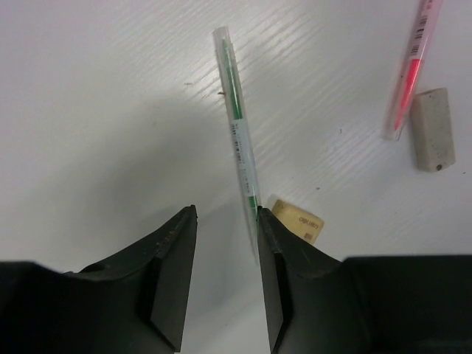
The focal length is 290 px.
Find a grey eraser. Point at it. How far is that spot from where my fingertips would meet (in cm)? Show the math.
Where the fingertips would meet: at (225, 213), depth ≈ 14.9 cm
Grey eraser: at (431, 129), depth ≈ 19.1 cm
Forward = object depth − fingertip depth = 19.1 − 14.9 = 4.2 cm
Right of the fingertips ≈ 13.6 cm
Down from the fingertips ≈ -5.1 cm
Distance = √(forward² + right² + down²) = √(4.2² + 13.6² + (-5.1)²) = 15.1 cm
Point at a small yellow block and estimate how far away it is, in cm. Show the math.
Position in the image: (299, 221)
Edge pixels: (272, 209), (319, 232)
Size in the image = √((319 − 272)² + (232 − 209)²) = 52 px
Physical size ≈ 3.4 cm
Depth = focal length × physical size / size in the image = 290 × 3.4 / 52 = 19.0 cm
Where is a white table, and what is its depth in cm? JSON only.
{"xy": [103, 96], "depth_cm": 16.4}
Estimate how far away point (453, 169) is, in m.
0.211
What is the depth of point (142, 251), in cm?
8.8
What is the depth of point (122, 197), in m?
0.177
